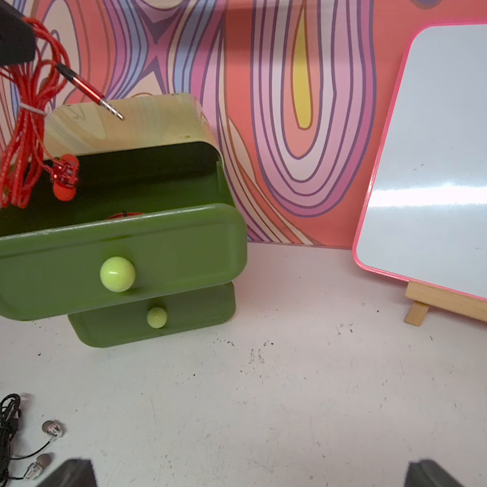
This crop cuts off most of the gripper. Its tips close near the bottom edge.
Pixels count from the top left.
* **the green top drawer @ (31, 273) sideways distance from gripper (meters):** 0.164 left
* **fingertip plane to the green top drawer @ (31, 273) (meters):** 0.155
